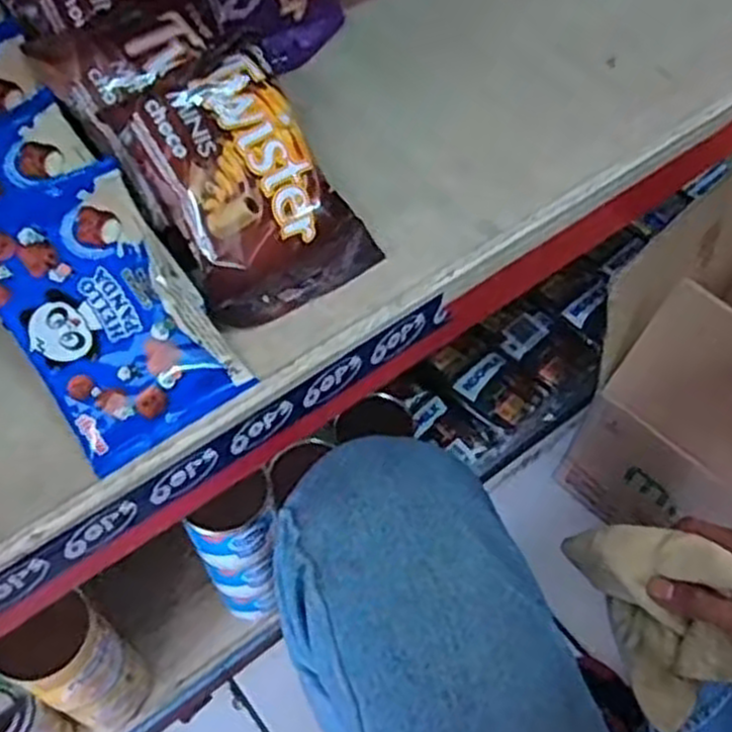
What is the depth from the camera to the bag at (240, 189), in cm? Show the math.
Edges: (168, 78), (307, 303)
True size parallel to the image plane: about 14.9 cm
Apparent size = sqrt((307 - 168)^2 + (303 - 78)^2) = 264 px
Focal length: about 790 px
Distance = focal length * true size / apparent size = 790 * 14.9 / 264 = 44.6 cm
